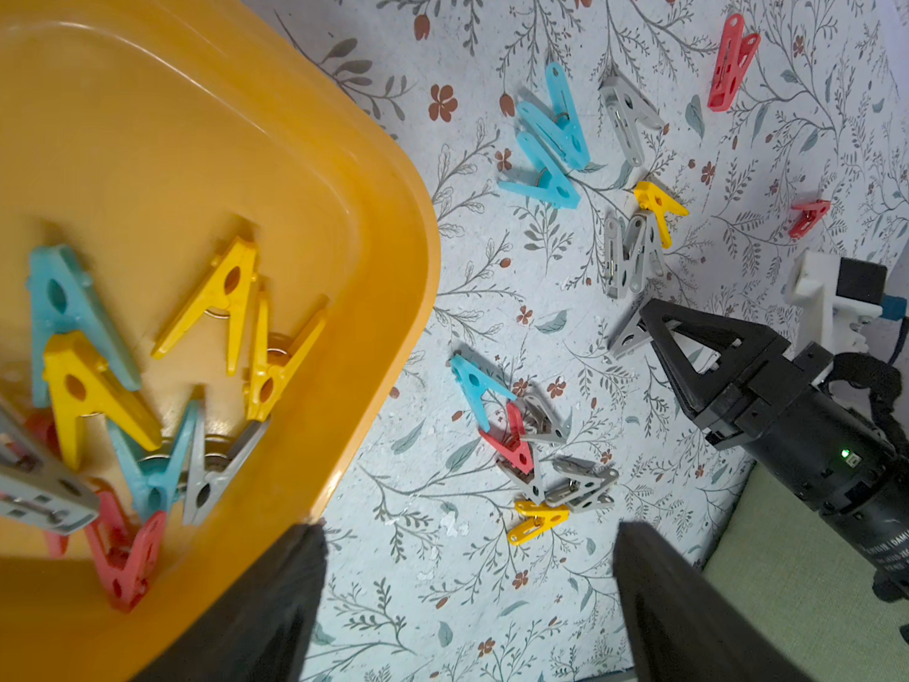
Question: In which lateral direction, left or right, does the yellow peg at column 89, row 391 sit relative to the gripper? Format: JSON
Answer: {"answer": "left"}

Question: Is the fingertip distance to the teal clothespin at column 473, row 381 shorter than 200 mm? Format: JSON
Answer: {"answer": true}

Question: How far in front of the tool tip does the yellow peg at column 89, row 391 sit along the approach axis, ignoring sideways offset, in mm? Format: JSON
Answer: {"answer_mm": 59}

